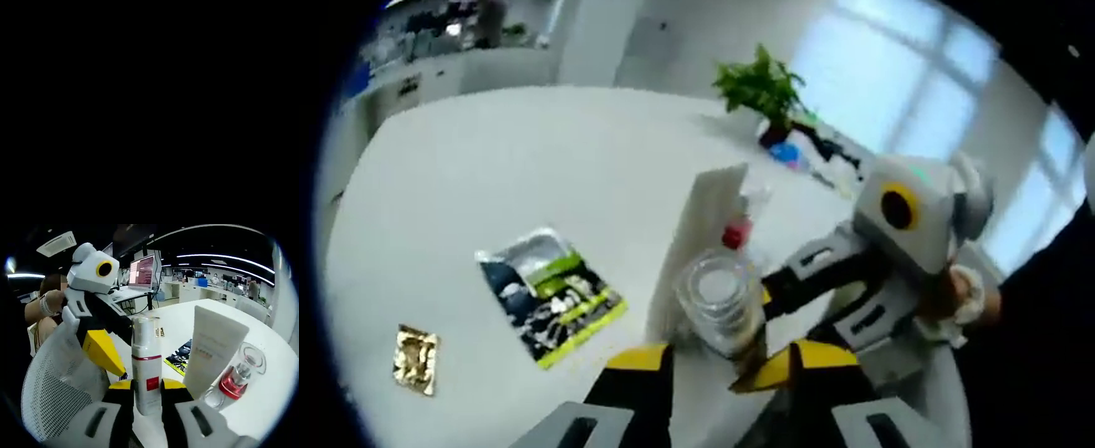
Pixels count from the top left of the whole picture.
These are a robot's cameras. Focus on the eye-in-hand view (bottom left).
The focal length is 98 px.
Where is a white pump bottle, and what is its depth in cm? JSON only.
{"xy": [145, 364], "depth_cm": 9.1}
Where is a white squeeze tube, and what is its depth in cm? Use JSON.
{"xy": [212, 350], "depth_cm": 8.4}
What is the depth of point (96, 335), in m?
0.079
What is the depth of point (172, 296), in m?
3.575
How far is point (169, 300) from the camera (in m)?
3.509
